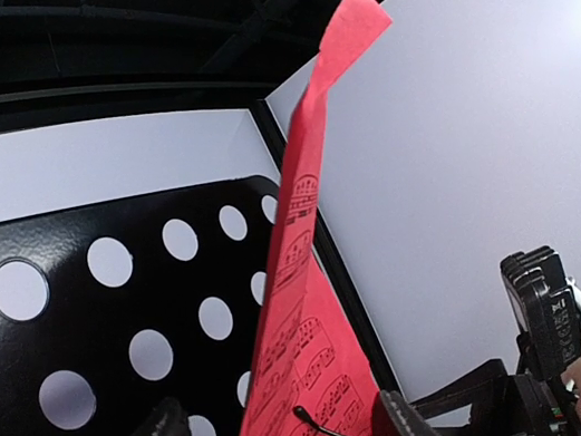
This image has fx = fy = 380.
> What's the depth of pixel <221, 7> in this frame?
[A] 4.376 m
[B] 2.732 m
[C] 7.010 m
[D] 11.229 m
[B] 2.732 m
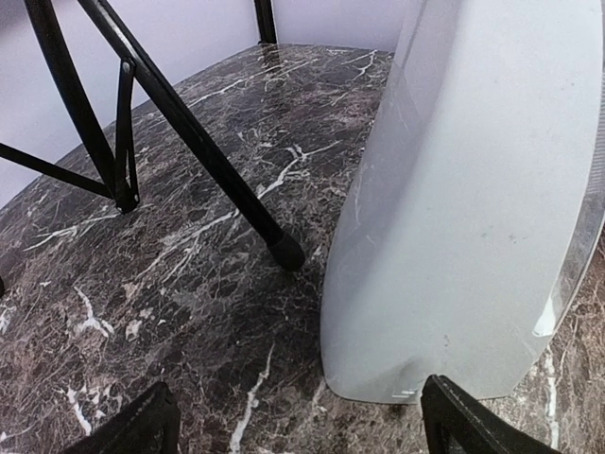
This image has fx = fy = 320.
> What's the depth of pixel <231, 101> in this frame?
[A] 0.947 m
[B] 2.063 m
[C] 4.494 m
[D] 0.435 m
[D] 0.435 m
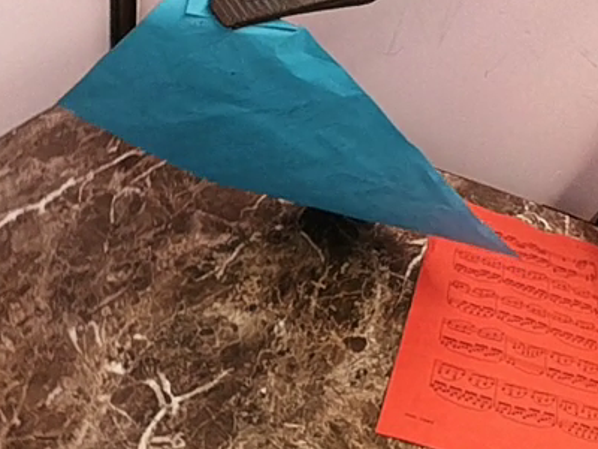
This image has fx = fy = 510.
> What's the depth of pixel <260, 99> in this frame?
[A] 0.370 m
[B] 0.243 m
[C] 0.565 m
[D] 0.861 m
[B] 0.243 m
